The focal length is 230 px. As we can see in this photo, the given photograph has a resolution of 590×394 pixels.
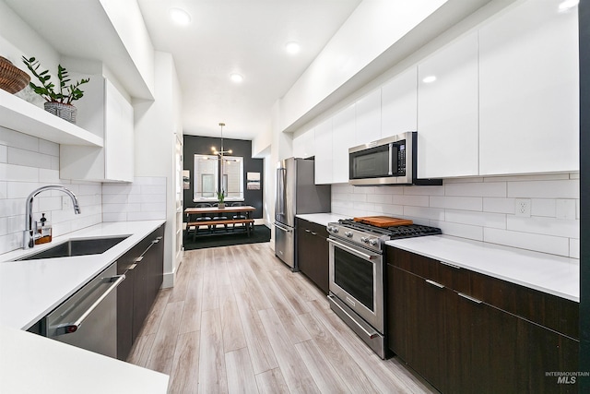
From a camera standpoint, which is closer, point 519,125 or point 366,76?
point 519,125

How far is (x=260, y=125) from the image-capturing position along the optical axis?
19.0ft

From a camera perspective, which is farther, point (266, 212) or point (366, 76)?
point (266, 212)

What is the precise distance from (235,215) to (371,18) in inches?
243

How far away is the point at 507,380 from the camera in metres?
1.00

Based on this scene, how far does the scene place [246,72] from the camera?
10.8 feet

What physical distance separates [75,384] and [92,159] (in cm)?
211

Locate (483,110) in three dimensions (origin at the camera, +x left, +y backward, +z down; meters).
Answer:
(-1.07, -1.32, -0.49)

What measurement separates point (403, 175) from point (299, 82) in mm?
2354

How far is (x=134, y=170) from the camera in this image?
2.76 metres

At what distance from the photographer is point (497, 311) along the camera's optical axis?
103 centimetres

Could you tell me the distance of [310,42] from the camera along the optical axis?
265 cm

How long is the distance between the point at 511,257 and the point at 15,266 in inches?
99.1

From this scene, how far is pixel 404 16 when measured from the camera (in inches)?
64.7

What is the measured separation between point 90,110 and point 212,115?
11.1 ft

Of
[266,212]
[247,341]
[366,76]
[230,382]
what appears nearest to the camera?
[230,382]

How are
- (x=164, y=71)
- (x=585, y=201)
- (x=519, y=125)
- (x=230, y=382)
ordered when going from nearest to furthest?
1. (x=585, y=201)
2. (x=519, y=125)
3. (x=230, y=382)
4. (x=164, y=71)

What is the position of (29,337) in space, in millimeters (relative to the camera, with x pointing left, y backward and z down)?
(570, -498, 300)

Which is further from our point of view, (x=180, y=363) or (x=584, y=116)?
(x=180, y=363)

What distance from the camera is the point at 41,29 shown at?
1.60 metres

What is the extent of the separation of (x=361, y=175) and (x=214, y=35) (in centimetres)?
218

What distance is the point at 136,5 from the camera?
6.67ft

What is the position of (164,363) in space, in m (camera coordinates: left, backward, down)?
(0.91, -1.61, 1.15)
